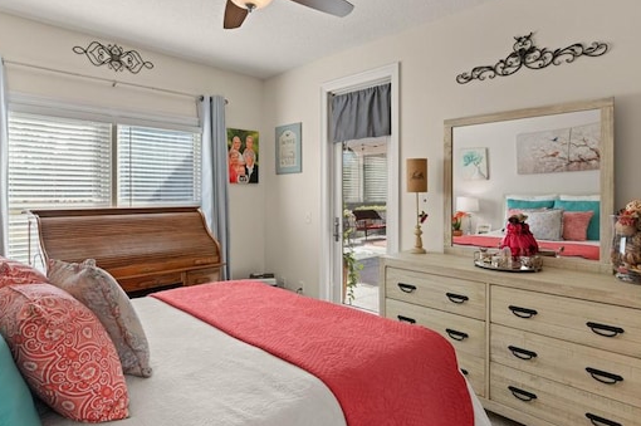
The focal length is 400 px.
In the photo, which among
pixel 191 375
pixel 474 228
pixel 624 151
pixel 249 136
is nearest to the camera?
pixel 191 375

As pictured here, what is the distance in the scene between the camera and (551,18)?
247cm

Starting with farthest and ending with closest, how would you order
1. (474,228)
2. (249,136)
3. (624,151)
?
1. (249,136)
2. (474,228)
3. (624,151)

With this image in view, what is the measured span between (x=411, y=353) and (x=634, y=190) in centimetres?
168

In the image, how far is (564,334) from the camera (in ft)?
6.70

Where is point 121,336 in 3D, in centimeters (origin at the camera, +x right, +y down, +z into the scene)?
(-63, 39, 125)

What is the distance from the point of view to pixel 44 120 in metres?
3.00

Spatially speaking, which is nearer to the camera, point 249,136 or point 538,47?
point 538,47

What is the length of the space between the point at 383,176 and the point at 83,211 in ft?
7.99

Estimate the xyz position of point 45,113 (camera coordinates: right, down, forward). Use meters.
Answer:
(-2.13, -0.77, 2.99)

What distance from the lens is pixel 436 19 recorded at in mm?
2969

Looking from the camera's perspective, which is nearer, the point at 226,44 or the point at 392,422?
the point at 392,422

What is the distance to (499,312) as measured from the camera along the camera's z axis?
226 centimetres

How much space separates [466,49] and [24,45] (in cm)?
322

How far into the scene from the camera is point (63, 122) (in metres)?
3.11

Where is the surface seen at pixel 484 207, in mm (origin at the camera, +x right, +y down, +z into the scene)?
(1116, -37, 2786)

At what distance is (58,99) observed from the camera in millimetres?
3008

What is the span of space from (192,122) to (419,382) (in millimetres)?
3230

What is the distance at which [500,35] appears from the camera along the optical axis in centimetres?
269

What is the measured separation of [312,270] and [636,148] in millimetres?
2669

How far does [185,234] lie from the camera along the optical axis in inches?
131

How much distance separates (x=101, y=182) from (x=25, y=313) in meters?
2.67

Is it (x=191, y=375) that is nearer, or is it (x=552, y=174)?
(x=191, y=375)
